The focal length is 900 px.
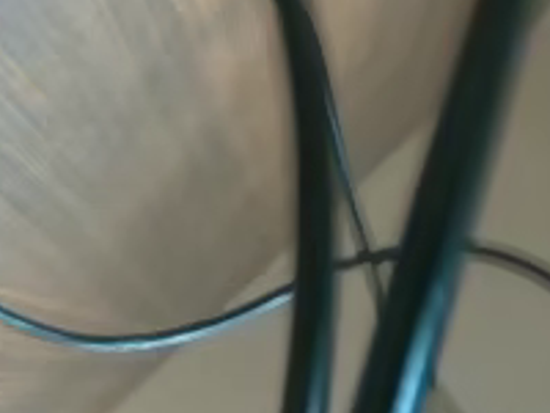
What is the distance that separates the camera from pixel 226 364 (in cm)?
86.2

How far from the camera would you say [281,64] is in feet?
1.358

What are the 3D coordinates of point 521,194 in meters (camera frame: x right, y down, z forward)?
(0.239, -0.012, 0.870)

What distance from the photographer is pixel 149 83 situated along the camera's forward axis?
31.8 cm

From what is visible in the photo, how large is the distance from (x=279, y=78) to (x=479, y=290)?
493mm

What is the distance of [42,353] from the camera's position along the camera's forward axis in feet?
1.637

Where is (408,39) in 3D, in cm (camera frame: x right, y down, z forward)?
(8.3, -10.3, 55.3)

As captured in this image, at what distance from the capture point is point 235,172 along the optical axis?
1.633 feet

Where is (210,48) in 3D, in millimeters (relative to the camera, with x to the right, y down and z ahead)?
(-24, -59, 333)

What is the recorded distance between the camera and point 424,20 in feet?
1.786

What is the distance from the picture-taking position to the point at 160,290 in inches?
23.57

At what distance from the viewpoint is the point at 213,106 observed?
38.6cm

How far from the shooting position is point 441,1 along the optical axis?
54.2 cm

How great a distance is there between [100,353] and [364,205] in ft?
1.139
